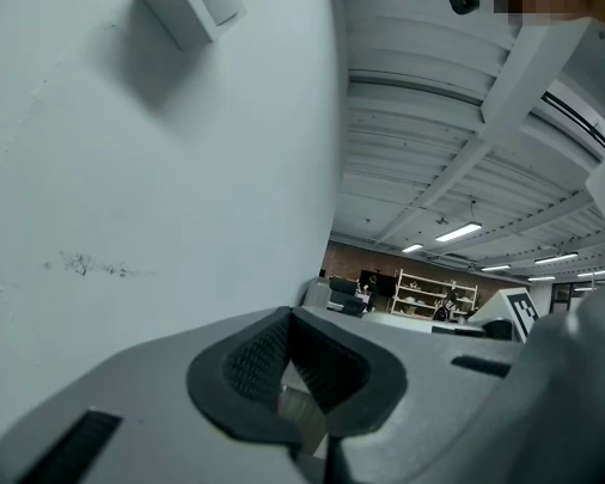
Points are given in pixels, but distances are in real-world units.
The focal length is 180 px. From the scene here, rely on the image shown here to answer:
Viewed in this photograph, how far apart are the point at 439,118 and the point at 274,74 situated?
1.464 m

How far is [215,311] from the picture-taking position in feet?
0.999

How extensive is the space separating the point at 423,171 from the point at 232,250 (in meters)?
2.551

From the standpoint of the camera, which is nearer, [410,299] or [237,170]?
[237,170]

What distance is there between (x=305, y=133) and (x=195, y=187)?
1.423 ft

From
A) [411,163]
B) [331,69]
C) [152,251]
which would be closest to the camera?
[152,251]

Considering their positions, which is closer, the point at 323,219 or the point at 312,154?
the point at 312,154

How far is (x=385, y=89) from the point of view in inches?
41.57

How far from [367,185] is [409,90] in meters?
1.834

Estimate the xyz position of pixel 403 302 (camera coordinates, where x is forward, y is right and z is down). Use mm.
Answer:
(5510, 3327, 2056)

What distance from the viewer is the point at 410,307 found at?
17.902ft

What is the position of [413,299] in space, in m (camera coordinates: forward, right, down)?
(5.457, 3.653, 1.952)

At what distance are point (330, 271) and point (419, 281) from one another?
3051 millimetres

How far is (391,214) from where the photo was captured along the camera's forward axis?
3661 mm

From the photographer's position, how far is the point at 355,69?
0.996 metres

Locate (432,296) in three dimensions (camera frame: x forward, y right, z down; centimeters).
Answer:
(542.6, 441.2, 194.8)

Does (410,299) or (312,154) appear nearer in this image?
(312,154)

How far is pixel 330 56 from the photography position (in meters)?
0.532

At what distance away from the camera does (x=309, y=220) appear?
2.754 feet

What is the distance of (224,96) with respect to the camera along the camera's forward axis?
0.181 meters

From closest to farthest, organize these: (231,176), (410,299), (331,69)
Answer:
(231,176), (331,69), (410,299)

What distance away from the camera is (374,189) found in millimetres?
2853

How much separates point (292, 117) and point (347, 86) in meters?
1.136
